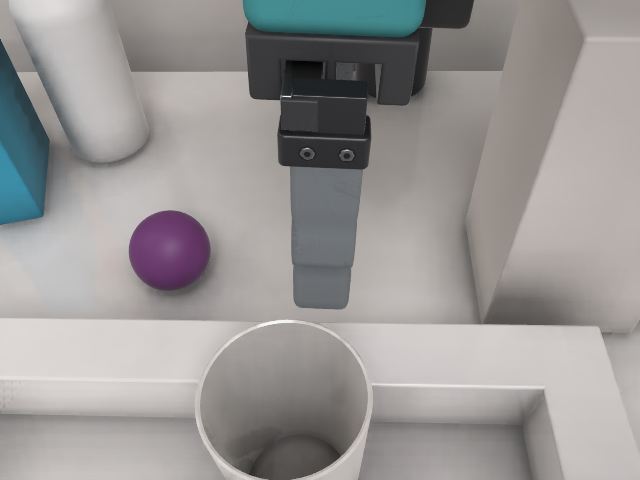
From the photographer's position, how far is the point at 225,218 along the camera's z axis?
18.60 inches

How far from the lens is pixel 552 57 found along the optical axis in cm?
26.9

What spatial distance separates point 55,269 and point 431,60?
1.477 ft

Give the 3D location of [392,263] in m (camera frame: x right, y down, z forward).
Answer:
(0.054, 0.018, 0.439)

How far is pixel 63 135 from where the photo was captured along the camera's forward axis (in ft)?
1.789

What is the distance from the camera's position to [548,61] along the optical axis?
0.274 metres

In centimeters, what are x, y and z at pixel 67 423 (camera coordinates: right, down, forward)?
(-15.1, 11.0, 35.0)

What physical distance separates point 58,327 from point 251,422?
13.0cm

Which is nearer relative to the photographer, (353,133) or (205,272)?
(353,133)

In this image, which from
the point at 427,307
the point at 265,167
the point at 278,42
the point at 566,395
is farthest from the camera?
the point at 265,167

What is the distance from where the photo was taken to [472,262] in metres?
0.432

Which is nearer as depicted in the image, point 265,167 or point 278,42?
point 278,42

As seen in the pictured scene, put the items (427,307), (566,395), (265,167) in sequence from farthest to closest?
1. (265,167)
2. (427,307)
3. (566,395)

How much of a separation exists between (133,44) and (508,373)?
54.5 cm

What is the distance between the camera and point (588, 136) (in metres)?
0.269

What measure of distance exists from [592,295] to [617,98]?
15.2 cm

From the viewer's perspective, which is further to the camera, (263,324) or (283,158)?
(263,324)

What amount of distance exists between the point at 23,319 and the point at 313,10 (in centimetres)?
28.0

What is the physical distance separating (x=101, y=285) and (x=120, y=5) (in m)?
0.342

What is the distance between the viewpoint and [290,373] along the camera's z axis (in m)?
0.283

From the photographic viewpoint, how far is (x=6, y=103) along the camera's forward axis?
44.4 centimetres

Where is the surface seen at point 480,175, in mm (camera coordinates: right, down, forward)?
(113, -45, 411)

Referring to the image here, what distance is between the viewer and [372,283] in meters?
0.427
